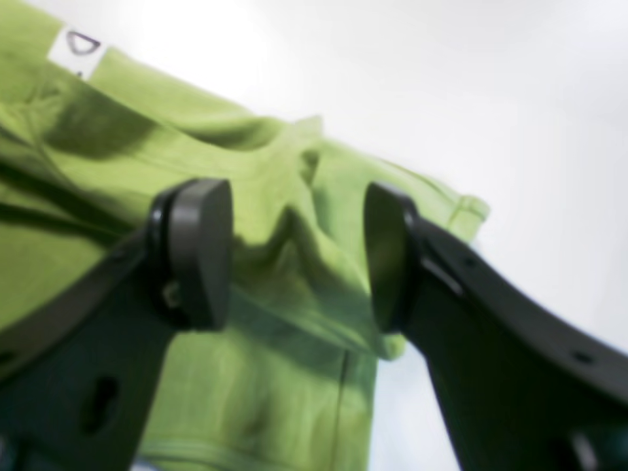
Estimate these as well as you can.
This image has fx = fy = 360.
Camera-to-spot at pixel [156, 318] range? The depth is 8.4 cm.
Measure the straight-line distance from the spot at pixel [156, 318] to the spot at pixel [570, 133]. Just about 26.7 cm.
how far away is the spot at pixel [581, 130] from the camera in this shot It's 23.9 cm away.
Depth reading at the spot at pixel [570, 133]? 23.7 cm, roughly.
